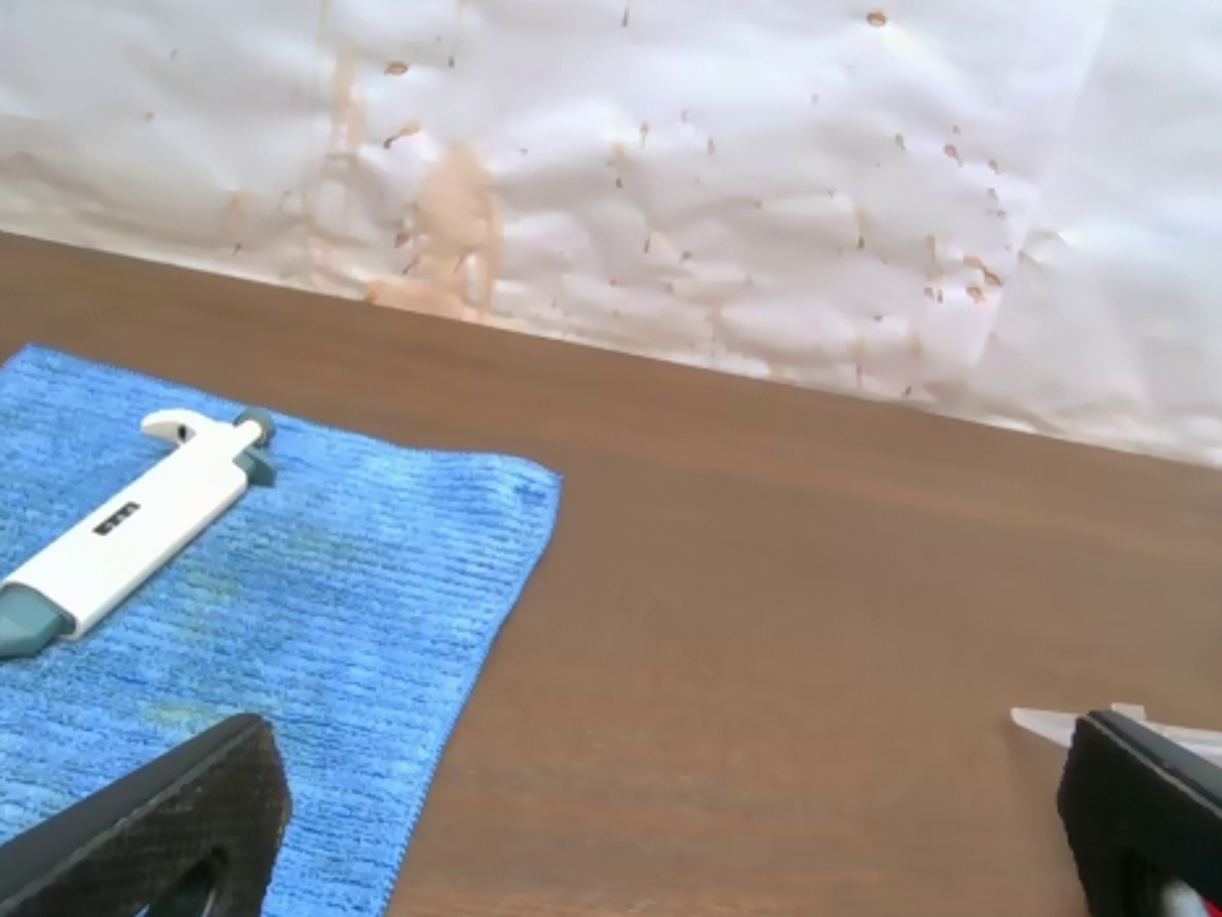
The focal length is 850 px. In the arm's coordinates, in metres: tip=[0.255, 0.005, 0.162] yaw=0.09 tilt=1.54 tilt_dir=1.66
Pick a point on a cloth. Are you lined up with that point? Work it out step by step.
Cloth: pixel (319, 617)
Going straight down, the gripper lands: below the image
Offset right in the image ~ -0.110 m
Offset up in the image ~ 0.184 m
Image right, in the arm's axes = (cos(yaw), sin(yaw)) = (cos(0.09), sin(0.09)) = (0.996, 0.090)
Image up, in the arm's axes = (-sin(yaw), cos(yaw)) = (-0.090, 0.996)
Move = offset right * image right + offset up * image up = -0.110 * (0.996, 0.090) + 0.184 * (-0.090, 0.996) = (-0.126, 0.173) m
Goal = tip + move = (0.255, 0.005) + (-0.126, 0.173) = (0.129, 0.178) m
Distance to move = sqrt((-0.126)**2 + 0.173**2) = 0.214 m
Lined up (within 0.02 m)? 0.214 >= 0.02, so no
